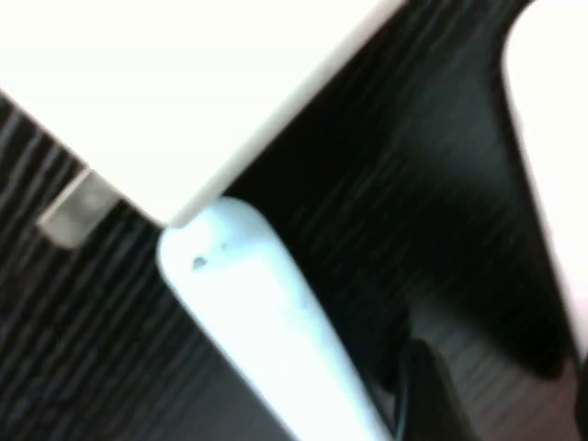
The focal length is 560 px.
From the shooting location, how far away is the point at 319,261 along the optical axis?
127mm

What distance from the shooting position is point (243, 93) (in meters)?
0.082

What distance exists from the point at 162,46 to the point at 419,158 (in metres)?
0.062

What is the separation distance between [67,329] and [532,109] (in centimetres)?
11.1

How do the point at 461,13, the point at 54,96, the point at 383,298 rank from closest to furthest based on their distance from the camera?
the point at 54,96 → the point at 461,13 → the point at 383,298

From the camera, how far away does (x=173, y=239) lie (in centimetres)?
11.2

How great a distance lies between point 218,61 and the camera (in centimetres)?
8.0

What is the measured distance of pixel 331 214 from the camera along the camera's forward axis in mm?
123

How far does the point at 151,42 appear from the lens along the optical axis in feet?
0.258

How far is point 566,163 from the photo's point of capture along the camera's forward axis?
123mm

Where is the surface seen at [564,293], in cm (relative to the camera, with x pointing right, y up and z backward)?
(6.6, -1.5, -13.6)

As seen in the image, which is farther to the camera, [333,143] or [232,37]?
[333,143]

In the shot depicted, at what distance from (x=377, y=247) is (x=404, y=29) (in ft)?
0.152

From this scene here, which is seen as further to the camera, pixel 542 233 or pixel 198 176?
pixel 542 233

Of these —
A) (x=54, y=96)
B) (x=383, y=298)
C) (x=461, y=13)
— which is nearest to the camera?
(x=54, y=96)

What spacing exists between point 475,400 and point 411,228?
0.173ft

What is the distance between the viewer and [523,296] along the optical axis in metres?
0.135

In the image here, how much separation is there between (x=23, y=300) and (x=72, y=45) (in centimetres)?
6.6

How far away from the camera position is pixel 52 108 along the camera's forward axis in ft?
0.261

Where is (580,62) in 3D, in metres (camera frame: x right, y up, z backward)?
(0.059, 0.035, -0.115)

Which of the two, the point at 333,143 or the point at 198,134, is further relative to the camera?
the point at 333,143

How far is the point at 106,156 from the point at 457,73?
0.072m

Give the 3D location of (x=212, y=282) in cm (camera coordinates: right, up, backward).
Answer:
(-1.6, -1.0, -11.4)
